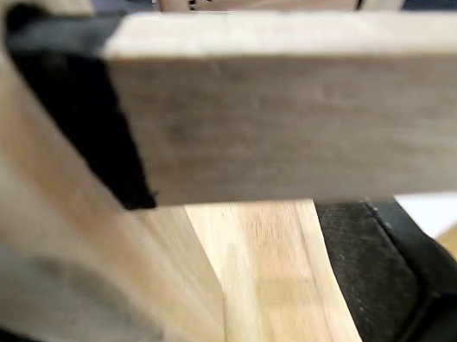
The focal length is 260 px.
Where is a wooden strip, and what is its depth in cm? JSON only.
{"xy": [249, 105], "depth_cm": 4.3}
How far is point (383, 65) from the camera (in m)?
0.039
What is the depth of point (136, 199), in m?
0.054
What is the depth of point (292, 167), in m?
0.052
